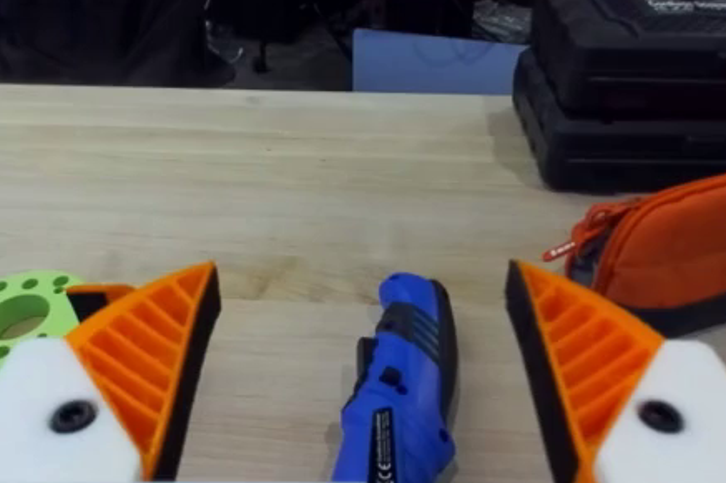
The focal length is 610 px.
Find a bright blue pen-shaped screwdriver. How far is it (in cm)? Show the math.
Location: (399, 410)
Edge pixels: (343, 410), (448, 424)
Apparent span = sqrt((448 - 343)**2 + (424 - 410)**2) = 106 px
Real span ~ 5.2 cm
Depth = focal length * real span / apparent span = 610 * 5.2 / 106 = 29.9 cm
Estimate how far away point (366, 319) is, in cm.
39.1
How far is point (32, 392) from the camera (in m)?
0.12
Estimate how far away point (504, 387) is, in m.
0.35
